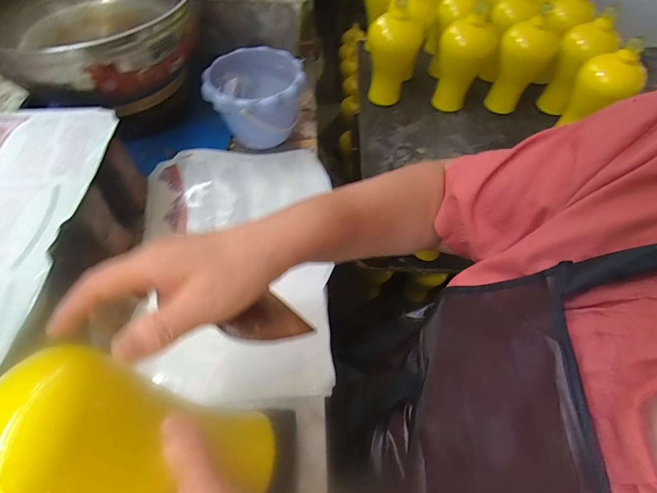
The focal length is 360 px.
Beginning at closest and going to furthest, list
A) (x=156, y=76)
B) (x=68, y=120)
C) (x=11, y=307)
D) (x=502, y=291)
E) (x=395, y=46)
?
1. (x=502, y=291)
2. (x=11, y=307)
3. (x=68, y=120)
4. (x=156, y=76)
5. (x=395, y=46)

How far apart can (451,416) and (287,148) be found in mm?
507

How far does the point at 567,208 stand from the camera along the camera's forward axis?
0.228m

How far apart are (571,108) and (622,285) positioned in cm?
65.1

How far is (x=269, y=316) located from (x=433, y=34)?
919mm

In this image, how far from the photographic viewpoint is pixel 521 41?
0.706 meters

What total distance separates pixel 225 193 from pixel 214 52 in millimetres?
409

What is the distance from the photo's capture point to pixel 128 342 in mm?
200

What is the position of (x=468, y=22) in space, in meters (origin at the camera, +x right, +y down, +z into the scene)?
(0.274, -0.438, 0.700)

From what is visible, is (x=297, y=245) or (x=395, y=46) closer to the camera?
(x=297, y=245)

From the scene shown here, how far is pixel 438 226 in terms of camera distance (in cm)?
34.6

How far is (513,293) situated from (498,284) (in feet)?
0.057

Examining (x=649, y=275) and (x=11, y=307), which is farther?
(x=11, y=307)

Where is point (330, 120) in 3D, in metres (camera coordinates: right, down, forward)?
(0.006, -0.405, 1.145)

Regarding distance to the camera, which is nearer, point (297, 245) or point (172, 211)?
point (297, 245)

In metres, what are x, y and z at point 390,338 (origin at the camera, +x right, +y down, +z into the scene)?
(0.081, 0.120, 0.470)

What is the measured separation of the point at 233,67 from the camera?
2.043 feet

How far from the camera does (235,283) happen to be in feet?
0.721

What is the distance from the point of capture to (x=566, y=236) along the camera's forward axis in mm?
225

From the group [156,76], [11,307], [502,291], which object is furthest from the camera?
[156,76]

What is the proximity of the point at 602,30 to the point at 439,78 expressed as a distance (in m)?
0.312

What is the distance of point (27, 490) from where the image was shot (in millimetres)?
180

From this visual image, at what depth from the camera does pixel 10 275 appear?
1.145 feet
